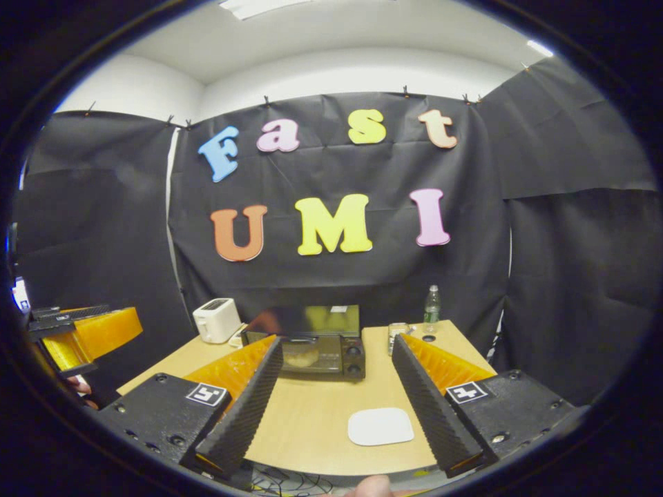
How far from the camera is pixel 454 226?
98.7 centimetres

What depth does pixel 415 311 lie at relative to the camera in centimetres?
101.1

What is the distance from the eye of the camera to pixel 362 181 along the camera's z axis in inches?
41.52

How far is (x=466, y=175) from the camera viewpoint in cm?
96.0

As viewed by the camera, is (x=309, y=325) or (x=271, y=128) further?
(x=271, y=128)

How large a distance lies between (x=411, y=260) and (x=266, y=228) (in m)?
0.72

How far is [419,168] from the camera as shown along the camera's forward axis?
101.1 cm

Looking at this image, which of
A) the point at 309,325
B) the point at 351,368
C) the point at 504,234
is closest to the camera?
the point at 351,368

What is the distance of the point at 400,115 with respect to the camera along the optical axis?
1013mm

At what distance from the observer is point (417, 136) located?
100.3 cm

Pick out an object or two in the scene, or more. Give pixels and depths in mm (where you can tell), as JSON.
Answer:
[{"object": "bare white plate", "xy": [380, 426]}, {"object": "food", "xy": [300, 357], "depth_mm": 551}, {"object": "bottle", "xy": [433, 306], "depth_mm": 787}, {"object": "glass jar", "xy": [396, 330]}]

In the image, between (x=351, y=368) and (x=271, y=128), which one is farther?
(x=271, y=128)

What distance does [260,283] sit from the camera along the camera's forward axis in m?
1.06

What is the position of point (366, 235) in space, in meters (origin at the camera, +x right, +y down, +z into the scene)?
(0.167, -0.074, 1.052)

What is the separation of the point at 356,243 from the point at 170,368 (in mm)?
1033

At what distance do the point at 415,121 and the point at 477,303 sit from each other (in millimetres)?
1201

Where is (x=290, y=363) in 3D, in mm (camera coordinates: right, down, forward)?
(-122, 382, 560)

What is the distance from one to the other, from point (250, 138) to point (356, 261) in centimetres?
94.3
